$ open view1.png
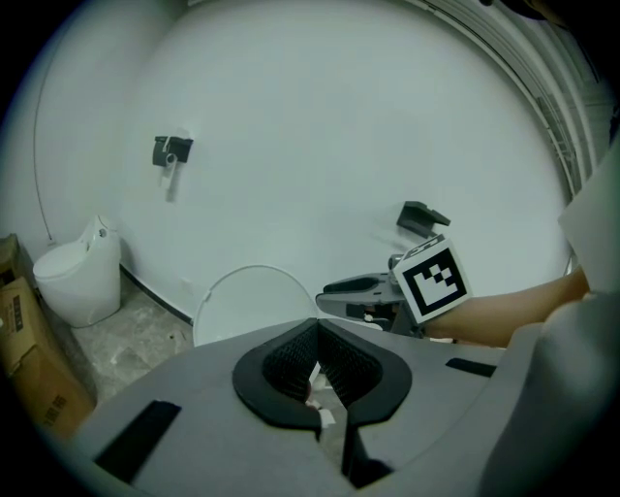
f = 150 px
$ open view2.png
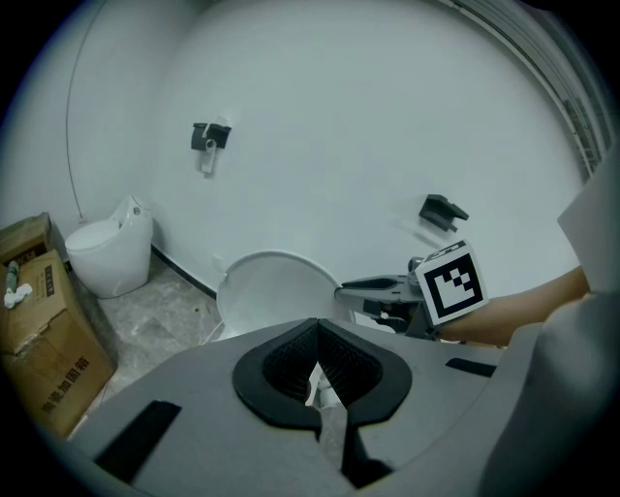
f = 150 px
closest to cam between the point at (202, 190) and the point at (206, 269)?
the point at (202, 190)
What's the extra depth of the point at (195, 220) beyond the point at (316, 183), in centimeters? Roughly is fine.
19 centimeters
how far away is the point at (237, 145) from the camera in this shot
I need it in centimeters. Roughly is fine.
58 centimeters
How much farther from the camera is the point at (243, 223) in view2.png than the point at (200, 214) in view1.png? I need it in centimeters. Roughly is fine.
14 centimeters
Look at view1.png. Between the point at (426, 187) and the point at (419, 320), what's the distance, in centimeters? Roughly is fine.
58 centimeters
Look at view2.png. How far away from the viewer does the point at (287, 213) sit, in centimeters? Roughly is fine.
64 centimeters
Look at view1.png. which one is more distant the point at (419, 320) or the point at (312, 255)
the point at (312, 255)
